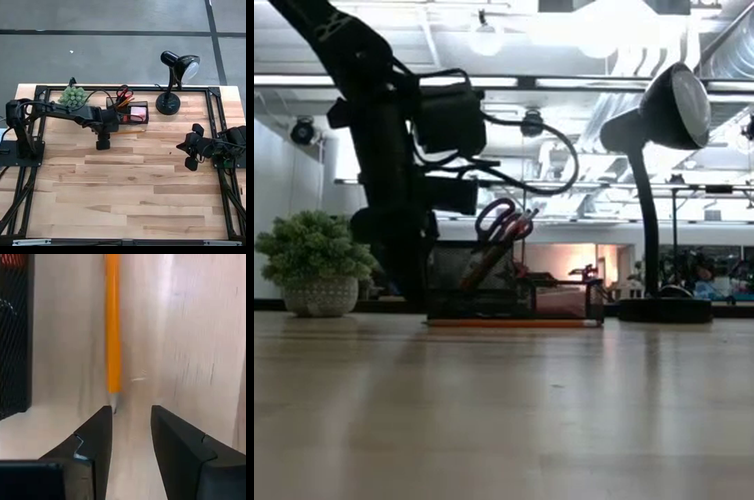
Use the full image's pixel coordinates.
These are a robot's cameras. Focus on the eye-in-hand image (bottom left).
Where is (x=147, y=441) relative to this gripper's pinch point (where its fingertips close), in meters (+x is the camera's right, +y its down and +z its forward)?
(0.007, 0.017, 0.017)

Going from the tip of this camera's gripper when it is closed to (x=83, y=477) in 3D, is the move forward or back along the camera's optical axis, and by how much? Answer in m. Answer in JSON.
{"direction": "back", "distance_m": 0.064}

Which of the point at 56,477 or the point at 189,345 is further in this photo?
the point at 189,345

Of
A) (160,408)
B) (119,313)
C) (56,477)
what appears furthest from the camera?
(119,313)

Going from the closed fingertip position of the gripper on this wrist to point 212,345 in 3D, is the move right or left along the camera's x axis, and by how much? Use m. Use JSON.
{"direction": "right", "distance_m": 0.042}

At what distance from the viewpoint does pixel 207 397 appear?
123mm

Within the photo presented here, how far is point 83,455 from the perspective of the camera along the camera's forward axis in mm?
60

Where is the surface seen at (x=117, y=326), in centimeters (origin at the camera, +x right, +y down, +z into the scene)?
(-0.3, -2.7, 11.8)

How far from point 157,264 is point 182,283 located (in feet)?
0.055

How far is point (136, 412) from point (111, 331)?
0.047 m

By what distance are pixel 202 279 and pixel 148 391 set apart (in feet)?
0.218

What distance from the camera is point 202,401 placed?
12.3cm

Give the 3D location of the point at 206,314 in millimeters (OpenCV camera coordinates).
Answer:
(45, -33, 120)

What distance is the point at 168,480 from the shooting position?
3.29 inches

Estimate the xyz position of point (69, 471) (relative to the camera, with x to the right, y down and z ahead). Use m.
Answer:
(-0.009, 0.016, 0.036)

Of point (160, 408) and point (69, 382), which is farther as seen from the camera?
point (69, 382)

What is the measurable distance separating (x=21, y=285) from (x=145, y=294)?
6.3 centimetres

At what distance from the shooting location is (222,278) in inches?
4.64

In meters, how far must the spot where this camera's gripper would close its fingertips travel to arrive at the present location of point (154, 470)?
0.040

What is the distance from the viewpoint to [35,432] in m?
0.128

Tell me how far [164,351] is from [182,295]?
0.031m

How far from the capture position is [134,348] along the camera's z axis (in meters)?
0.122

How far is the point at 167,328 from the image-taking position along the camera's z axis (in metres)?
0.121

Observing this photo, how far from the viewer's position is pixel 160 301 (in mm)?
120

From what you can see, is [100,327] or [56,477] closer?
[56,477]

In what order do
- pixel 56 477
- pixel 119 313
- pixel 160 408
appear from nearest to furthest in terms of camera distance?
pixel 56 477
pixel 160 408
pixel 119 313

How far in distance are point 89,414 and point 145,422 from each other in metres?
0.032
